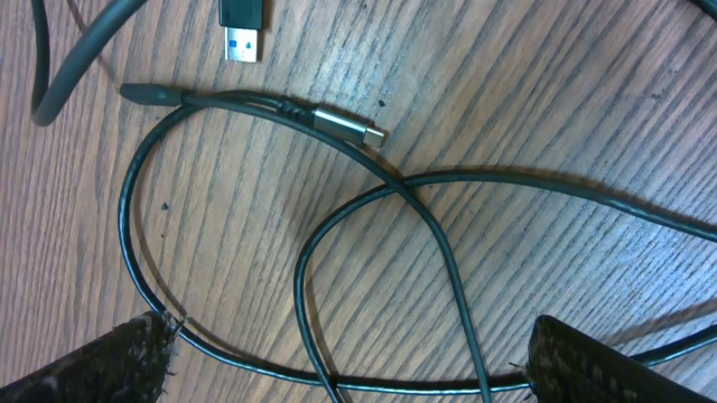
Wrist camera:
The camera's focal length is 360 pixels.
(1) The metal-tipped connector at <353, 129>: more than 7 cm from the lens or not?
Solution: yes
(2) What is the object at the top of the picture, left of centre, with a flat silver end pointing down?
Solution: It is a USB plug with a dark housing.
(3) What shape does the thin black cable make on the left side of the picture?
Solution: It curves round in a large, rounded loop.
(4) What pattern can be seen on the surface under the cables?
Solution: Streaky wood grain
